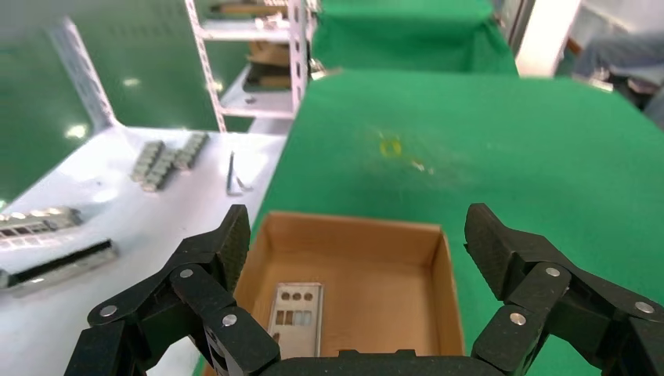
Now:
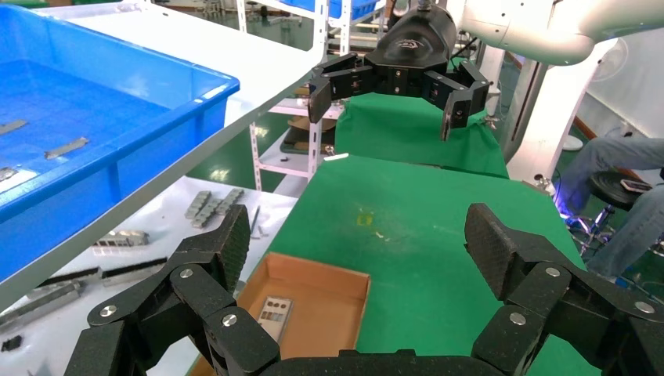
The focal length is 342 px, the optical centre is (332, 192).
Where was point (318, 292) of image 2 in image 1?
[357, 264]
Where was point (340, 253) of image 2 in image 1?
[371, 198]
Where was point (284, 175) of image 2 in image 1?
[255, 118]
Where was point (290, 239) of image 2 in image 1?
[292, 189]
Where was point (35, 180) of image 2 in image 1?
out of view
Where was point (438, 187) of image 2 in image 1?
[472, 96]
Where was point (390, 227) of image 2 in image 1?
[429, 153]
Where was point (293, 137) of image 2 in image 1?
[256, 73]
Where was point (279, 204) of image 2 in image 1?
[260, 146]
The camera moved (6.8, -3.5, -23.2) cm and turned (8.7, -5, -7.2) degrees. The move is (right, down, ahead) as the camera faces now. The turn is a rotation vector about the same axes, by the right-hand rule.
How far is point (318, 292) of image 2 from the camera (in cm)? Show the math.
In image 1: (357, 264)
Lens distortion: small
Without the rotation = (357, 264) rotated by (-8.7, 5, 7.2) degrees = (376, 326)
Parallax in x = 376 - 318 = 58 px
Pixels from centre = 376 - 332 = 44 px
Depth = (focal length * move right - pixels from centre * move ahead) / parallax = (342 * 6.8 - 44 * (-23.2)) / 58 = (2325.6 - (-1020.8)) / 58 = 3346.4 / 58 = 57.7 cm
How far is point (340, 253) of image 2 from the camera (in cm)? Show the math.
In image 1: (371, 198)
Lens distortion: small
Without the rotation = (371, 198) rotated by (-8.7, 5, 7.2) degrees = (398, 258)
Parallax in x = 398 - 340 = 58 px
Pixels from centre = 398 - 332 = 66 px
Depth = (focal length * move right - pixels from centre * move ahead) / parallax = (342 * 6.8 - 66 * (-23.2)) / 58 = (2325.6 - (-1531.2)) / 58 = 3856.8 / 58 = 66.5 cm
